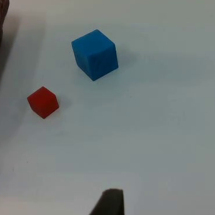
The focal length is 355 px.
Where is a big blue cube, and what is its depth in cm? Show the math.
Position in the image: (95, 53)
Endpoints: (86, 34), (105, 74)
Apparent span = sqrt((105 - 86)^2 + (74 - 34)^2) = 44 px
True span ≈ 6.7 cm
Distance from the camera = focal length * true span / apparent span = 355 * 6.7 / 44 = 54.1 cm
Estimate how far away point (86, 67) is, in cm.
54.8
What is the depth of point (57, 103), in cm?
53.0
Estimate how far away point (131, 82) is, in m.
0.55
